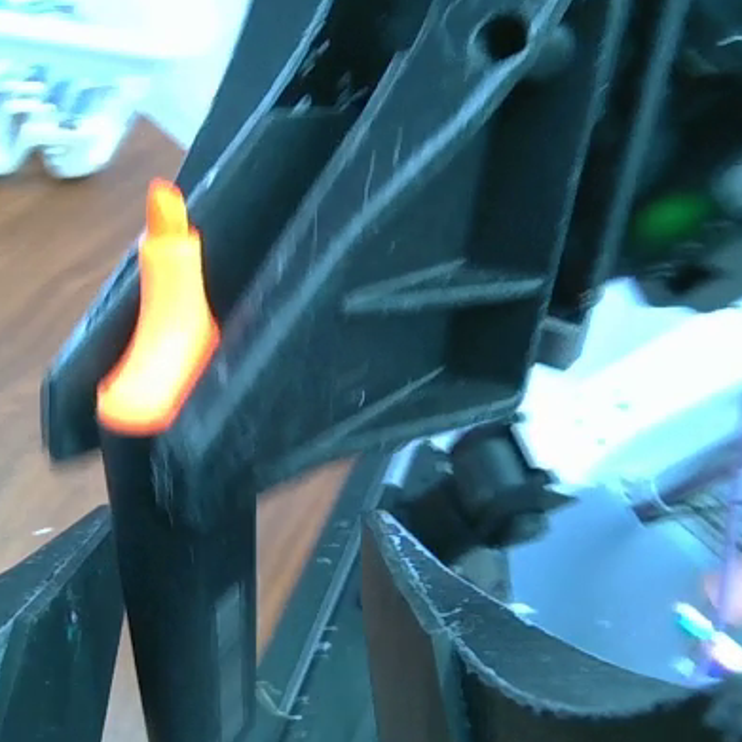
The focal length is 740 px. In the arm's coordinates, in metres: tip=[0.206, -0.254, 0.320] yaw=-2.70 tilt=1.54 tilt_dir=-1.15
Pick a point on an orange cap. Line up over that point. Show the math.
Orange cap: pixel (147, 388)
Spot straight below the gripper: (242, 521)
Gap right in the image ≈ -0.037 m
Gap up in the image ≈ -0.016 m, ignoring height (the point only appears above the landing spot because of the viewpoint)
Image right, in the arm's axes = (cos(yaw), sin(yaw)) = (cos(-2.70), sin(-2.70)) = (-0.904, -0.427)
Image up, in the arm's axes = (-sin(yaw), cos(yaw)) = (0.427, -0.904)
Move = gap right × image right + gap up × image up = -0.037 × (-0.904, -0.427) + (-0.016) × (0.427, -0.904) = (0.027, 0.030) m
New position = tip + move = (0.206, -0.254) + (0.027, 0.030) = (0.233, -0.224) m
Distance to move = √(0.027² + 0.030²) = 0.040 m
Lined up to begin with (within 0.02 m)? 0.040 ≥ 0.02, so no
